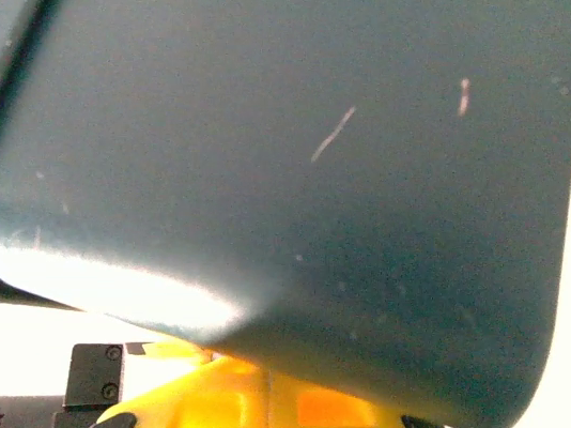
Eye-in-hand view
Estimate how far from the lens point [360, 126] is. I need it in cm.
about 5.8 cm
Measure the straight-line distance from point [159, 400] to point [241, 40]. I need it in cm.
about 5.8 cm
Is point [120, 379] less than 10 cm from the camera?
no
